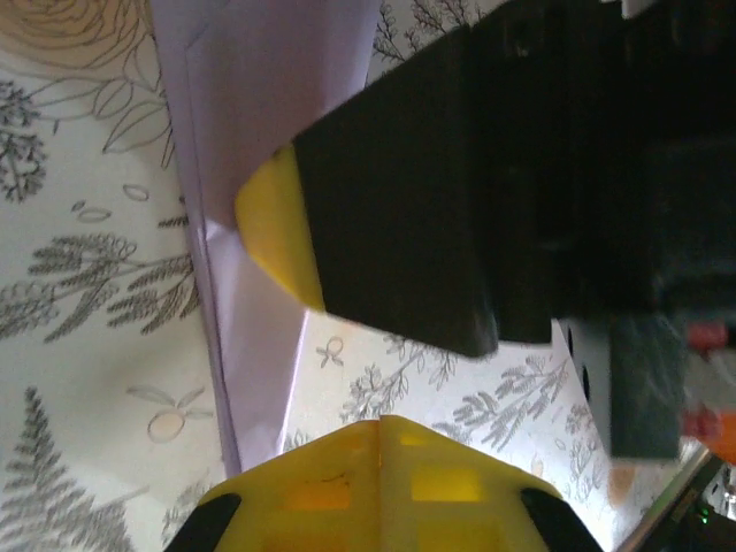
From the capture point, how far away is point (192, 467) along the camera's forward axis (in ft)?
0.388

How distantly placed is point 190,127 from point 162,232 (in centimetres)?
2.7

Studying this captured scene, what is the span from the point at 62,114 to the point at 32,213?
2.2cm

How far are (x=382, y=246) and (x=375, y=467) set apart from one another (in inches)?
1.51

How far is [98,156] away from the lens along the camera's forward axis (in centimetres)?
9.9

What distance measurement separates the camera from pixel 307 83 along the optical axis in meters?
0.127

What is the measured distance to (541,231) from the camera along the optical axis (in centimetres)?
8.1

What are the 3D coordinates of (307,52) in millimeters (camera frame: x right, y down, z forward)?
(-18, -64, 126)

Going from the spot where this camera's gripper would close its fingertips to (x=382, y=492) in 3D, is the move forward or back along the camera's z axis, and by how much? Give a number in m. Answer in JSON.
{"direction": "back", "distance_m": 0.030}

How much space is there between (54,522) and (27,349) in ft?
0.134

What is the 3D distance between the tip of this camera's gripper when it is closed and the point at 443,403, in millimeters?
88

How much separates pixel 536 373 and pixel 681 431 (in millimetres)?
162

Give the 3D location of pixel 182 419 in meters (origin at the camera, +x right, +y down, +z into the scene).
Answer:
(-0.049, 0.037, 0.115)

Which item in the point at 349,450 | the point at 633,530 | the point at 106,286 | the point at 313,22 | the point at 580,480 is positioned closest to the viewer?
the point at 349,450

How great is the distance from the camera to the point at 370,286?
0.087m

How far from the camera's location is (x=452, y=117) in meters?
0.074

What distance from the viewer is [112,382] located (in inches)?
4.12

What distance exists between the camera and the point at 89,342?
101mm

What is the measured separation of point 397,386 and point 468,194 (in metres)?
0.099

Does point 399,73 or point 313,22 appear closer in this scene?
point 399,73

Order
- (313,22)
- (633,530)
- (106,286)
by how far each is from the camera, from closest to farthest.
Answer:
(106,286), (313,22), (633,530)

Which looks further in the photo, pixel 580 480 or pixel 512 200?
pixel 580 480

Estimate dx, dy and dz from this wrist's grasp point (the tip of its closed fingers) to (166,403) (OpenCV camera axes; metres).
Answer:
(-0.054, -0.002, 0.019)

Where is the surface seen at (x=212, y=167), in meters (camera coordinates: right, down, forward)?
(-0.041, -0.028, 0.114)

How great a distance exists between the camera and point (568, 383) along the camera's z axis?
235mm

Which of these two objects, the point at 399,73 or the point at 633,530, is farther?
the point at 633,530

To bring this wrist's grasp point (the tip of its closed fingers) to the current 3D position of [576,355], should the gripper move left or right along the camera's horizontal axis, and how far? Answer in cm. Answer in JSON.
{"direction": "right", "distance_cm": 3.6}
